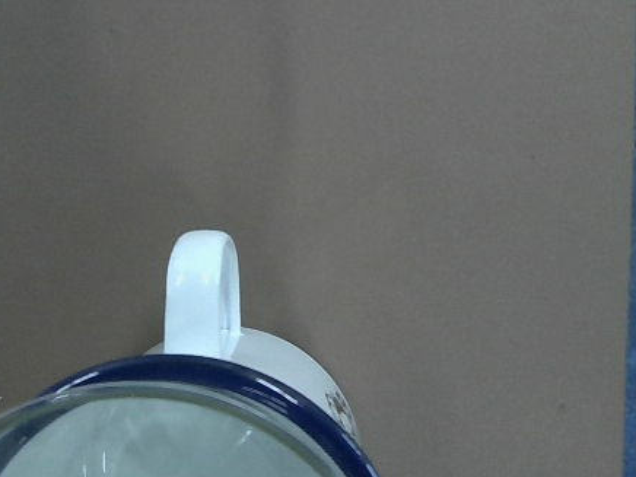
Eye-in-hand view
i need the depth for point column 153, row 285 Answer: About 0.254 m
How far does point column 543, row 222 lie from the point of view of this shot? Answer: About 0.253 m
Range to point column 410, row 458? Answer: About 0.255 m
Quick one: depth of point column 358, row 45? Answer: About 0.253 m
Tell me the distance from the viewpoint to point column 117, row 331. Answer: About 0.254 m
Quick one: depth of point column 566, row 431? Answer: About 0.254 m
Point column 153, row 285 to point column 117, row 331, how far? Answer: About 0.023 m
